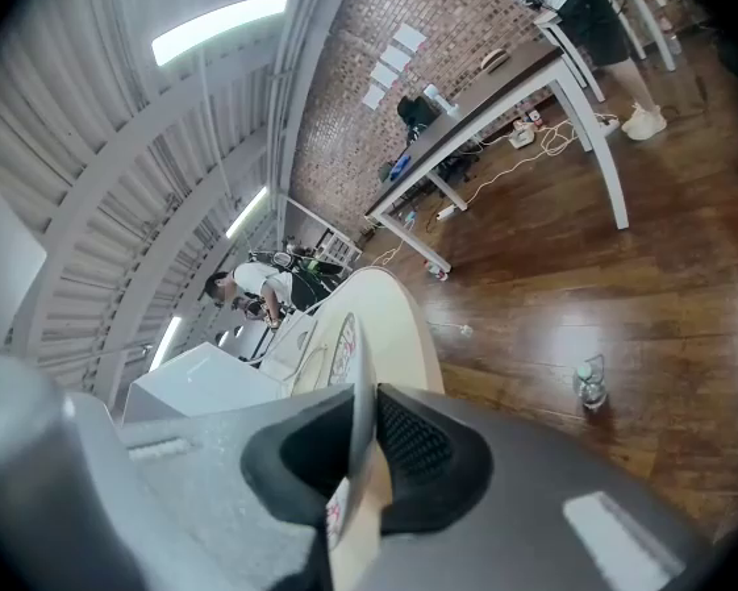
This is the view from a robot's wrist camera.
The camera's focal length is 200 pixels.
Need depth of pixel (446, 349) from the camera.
Approx. 3.5 ft.
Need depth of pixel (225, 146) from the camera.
Approx. 6.9 ft.
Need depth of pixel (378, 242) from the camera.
Approx. 11.7 ft.
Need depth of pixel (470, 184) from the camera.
Approx. 5.5 ft.
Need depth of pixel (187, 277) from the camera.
Approx. 10.2 ft.
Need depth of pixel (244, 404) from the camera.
Approx. 0.9 ft.
